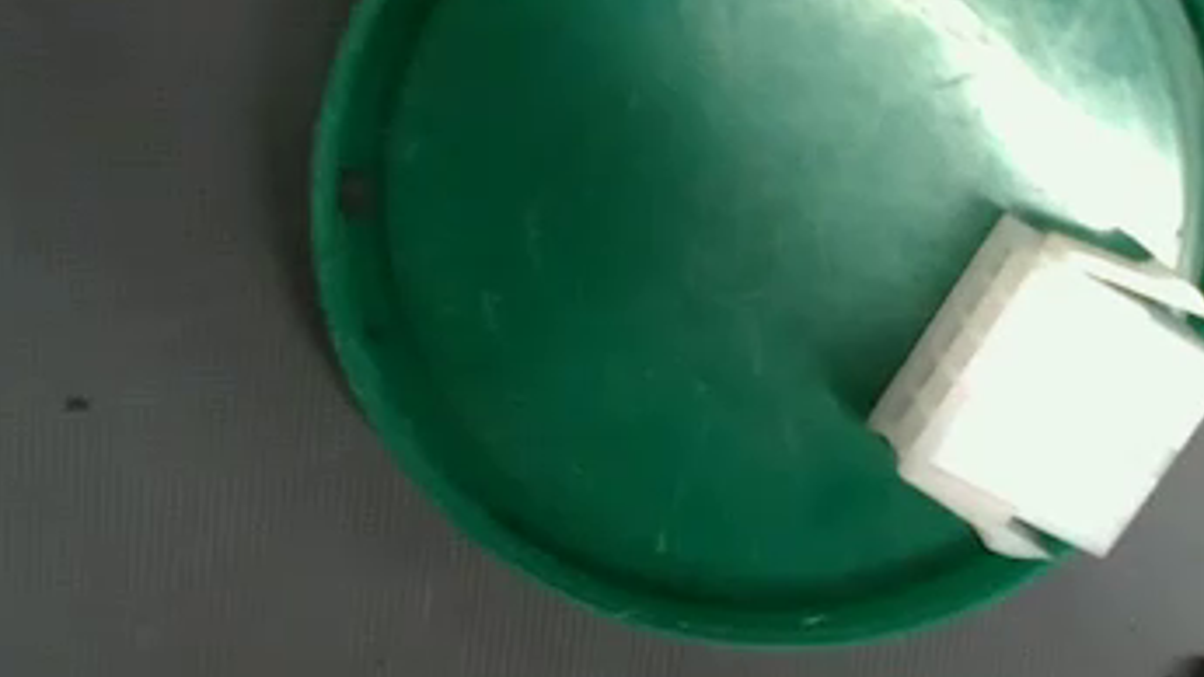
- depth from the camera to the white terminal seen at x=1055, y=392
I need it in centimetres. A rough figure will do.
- 20 cm
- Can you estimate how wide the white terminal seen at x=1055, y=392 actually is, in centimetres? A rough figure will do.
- 3 cm
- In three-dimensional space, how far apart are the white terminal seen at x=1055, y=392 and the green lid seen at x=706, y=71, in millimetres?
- 45 mm
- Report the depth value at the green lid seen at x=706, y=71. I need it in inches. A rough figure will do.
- 8 in
